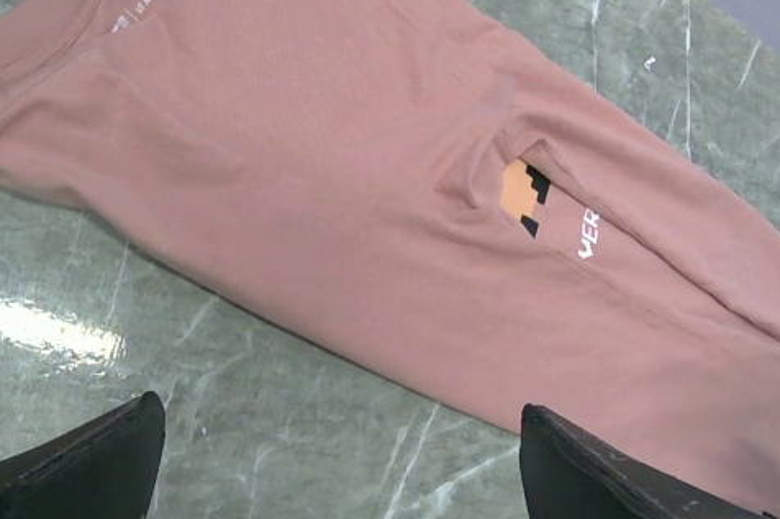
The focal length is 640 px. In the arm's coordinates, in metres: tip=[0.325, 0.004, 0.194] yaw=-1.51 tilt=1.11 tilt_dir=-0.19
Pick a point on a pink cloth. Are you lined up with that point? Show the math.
Pink cloth: at (295, 118)
Going straight down, the gripper lands at: (187, 431)
Gap right in the picture ≈ 0.048 m
Gap up in the picture ≈ 0.171 m
Picture right, in the arm's axes = (cos(yaw), sin(yaw)) = (cos(-1.51), sin(-1.51)) = (0.061, -0.998)
Picture up, in the arm's axes = (-sin(yaw), cos(yaw)) = (0.998, 0.061)
Move = gap right × picture right + gap up × picture up = 0.048 × (0.061, -0.998) + 0.171 × (0.998, 0.061) = (0.174, -0.037) m
Target = tip + move = (0.325, 0.004) + (0.174, -0.037) = (0.499, -0.033) m
Distance to move = √(0.174² + (-0.037)²) = 0.178 m
Lined up (within 0.02 m)? 0.178 ≥ 0.02, so no
